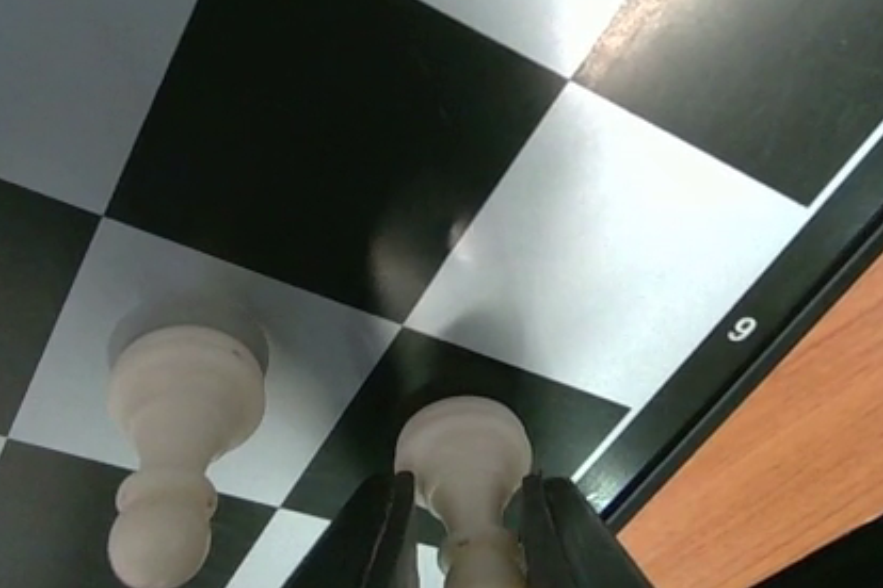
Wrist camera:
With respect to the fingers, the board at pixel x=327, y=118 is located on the left.
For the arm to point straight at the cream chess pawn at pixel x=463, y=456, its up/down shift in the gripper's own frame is one centimetre up.
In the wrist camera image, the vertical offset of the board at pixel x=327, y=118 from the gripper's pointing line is five centimetres up.
